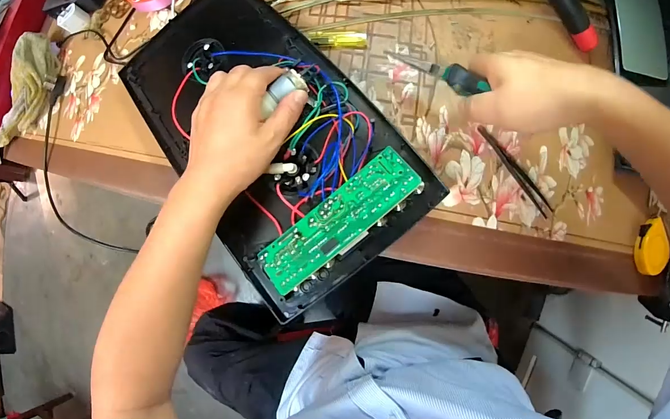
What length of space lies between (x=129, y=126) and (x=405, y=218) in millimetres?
353

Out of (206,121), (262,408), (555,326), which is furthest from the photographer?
(555,326)

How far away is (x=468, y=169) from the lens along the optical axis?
338mm

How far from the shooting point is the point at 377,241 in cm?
32.1

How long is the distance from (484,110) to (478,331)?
13.31 inches

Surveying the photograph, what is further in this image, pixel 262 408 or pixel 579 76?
pixel 262 408

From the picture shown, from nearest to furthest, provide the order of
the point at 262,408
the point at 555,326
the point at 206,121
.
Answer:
1. the point at 206,121
2. the point at 262,408
3. the point at 555,326

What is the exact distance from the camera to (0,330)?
3.827 ft

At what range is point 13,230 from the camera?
1.264 meters

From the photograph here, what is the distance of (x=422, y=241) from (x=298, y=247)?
127 millimetres

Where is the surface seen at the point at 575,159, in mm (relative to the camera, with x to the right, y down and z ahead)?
(277, -49, 325)

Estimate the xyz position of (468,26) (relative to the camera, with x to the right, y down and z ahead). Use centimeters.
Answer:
(16.3, -20.4, 34.2)

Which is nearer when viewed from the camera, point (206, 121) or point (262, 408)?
point (206, 121)

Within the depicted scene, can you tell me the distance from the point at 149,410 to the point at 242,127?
25.2 centimetres

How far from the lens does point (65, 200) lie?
1.203 metres

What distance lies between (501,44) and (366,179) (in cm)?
24.0

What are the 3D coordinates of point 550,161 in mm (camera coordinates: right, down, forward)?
(240, -46, 329)

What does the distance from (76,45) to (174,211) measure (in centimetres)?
41.5

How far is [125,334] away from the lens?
8.80 inches

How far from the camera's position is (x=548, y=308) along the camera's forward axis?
0.820 metres

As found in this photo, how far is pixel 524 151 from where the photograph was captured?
13.08 inches

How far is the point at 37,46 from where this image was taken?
36.1cm
